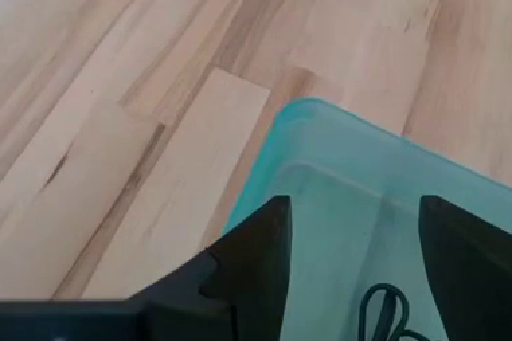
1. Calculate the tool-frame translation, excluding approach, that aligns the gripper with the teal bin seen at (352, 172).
Shift 0.010m right and 0.056m down.
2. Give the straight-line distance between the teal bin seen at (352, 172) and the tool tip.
Something like 0.166m.
